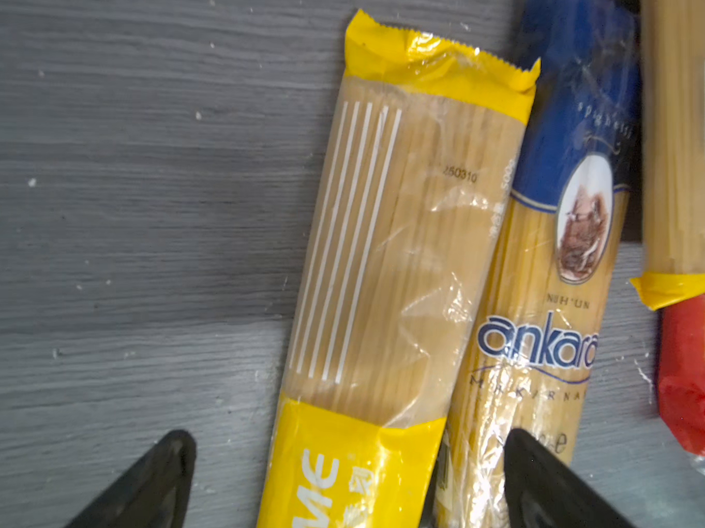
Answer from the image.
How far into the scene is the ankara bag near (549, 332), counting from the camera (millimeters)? Roughly 165 mm.
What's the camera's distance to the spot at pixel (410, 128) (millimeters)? Roughly 139 mm.
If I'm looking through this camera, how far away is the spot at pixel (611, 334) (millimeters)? Roughly 215 mm.
